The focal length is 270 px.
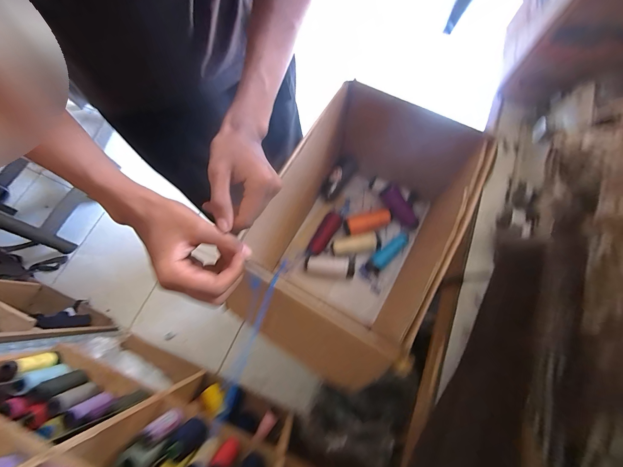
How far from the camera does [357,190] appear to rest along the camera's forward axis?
702 mm

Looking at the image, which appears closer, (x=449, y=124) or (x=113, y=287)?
(x=449, y=124)

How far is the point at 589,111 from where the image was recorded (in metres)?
0.361

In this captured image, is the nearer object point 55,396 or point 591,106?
point 591,106

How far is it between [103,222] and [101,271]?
0.739 ft

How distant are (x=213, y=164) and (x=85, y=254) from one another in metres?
1.273

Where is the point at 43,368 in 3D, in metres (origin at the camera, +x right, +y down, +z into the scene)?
(-0.646, 0.325, 0.654)

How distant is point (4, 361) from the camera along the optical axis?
61.7 centimetres

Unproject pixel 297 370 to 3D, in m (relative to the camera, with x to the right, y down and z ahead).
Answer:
(-0.051, 0.493, 0.979)

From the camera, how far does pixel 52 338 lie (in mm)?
787

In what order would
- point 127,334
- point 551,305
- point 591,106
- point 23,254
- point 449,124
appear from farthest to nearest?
point 23,254 > point 127,334 > point 449,124 > point 591,106 > point 551,305

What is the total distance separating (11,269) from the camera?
110.2 centimetres

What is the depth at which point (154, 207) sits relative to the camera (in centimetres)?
25.5

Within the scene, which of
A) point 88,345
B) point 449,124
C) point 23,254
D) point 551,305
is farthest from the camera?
point 23,254

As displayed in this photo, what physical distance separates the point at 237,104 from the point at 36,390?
77.6 centimetres

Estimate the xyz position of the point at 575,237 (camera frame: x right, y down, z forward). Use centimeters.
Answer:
(15.0, 0.2, 15.4)

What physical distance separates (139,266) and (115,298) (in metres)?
0.151

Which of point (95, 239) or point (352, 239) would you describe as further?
point (95, 239)

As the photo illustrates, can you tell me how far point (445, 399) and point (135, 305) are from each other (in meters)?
1.195

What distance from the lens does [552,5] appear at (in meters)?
0.389

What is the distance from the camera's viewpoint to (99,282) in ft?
3.744

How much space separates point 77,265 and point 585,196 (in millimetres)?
1529

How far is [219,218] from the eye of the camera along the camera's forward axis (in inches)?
10.34
